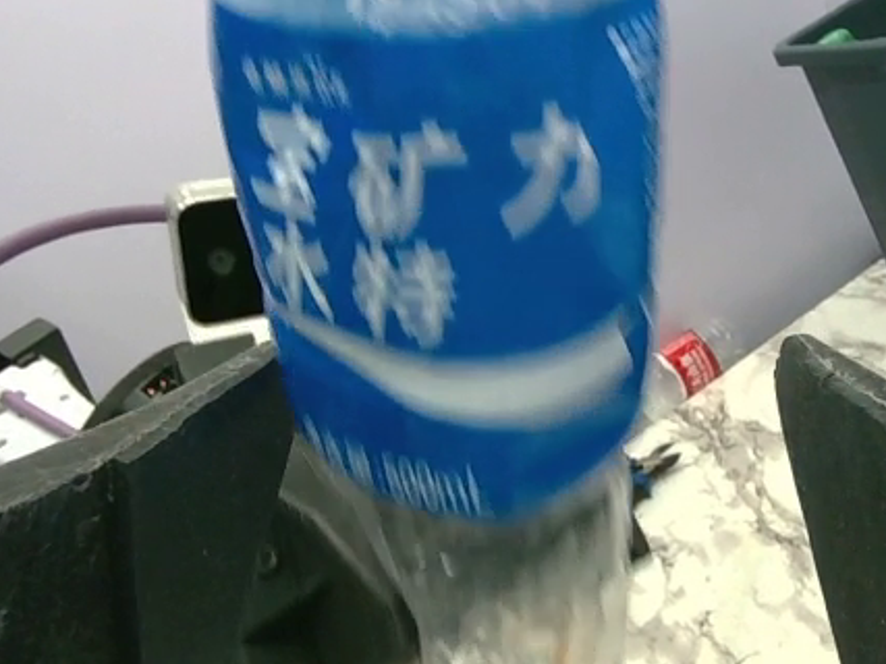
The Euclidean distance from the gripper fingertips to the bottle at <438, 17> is 79mm.
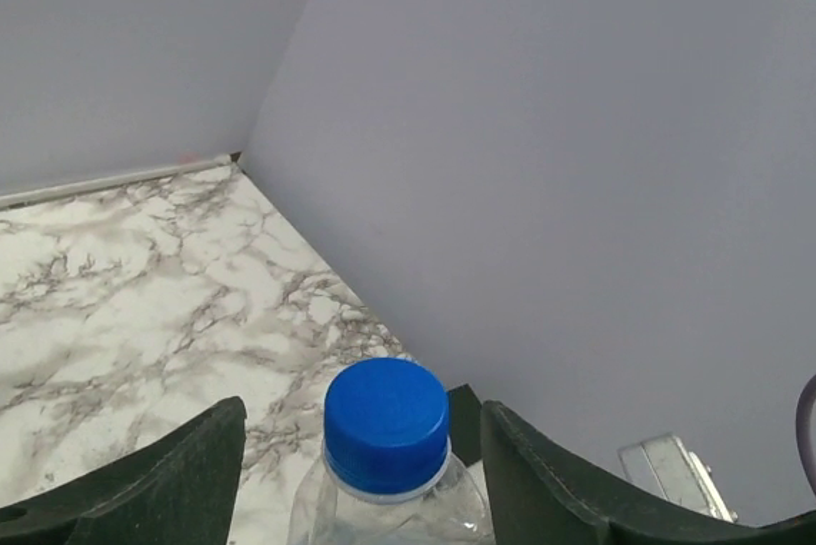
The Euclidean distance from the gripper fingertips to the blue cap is 19mm.
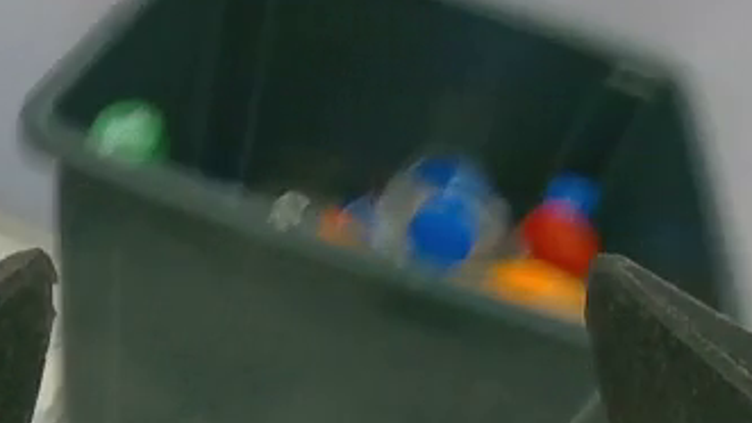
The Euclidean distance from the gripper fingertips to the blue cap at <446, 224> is 301mm.
